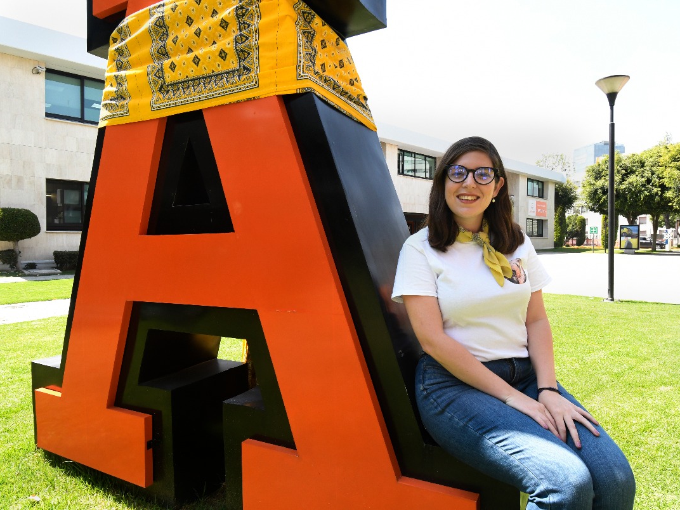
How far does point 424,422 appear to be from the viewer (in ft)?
6.21

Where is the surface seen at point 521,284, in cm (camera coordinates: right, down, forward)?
(76, 12, 201)

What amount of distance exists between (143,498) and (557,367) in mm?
4170

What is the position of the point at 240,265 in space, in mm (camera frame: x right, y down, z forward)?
(-484, 51, 2322)

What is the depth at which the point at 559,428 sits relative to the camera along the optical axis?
170 centimetres

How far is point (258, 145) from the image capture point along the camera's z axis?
229 centimetres

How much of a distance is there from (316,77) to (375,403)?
149 cm

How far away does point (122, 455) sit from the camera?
2.68 metres

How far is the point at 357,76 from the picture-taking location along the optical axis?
2581mm

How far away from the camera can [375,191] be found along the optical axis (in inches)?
94.6

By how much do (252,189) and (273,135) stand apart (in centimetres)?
28

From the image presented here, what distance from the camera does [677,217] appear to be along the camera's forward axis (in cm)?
5182

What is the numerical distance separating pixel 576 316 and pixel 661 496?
5.66 meters

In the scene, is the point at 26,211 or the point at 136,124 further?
the point at 26,211

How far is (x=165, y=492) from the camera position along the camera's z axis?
8.65ft

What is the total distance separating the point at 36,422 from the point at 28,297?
8.06m

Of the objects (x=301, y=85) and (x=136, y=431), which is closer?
(x=301, y=85)

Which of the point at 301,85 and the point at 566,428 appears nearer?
the point at 566,428

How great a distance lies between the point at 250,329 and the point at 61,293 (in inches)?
386

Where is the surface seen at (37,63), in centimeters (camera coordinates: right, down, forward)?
(-949, -602, 1500)

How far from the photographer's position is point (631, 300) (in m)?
9.61

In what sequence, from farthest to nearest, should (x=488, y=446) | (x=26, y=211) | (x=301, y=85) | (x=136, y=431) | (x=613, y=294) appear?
1. (x=26, y=211)
2. (x=613, y=294)
3. (x=136, y=431)
4. (x=301, y=85)
5. (x=488, y=446)

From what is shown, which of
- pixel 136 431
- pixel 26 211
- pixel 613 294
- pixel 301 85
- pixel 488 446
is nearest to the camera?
pixel 488 446
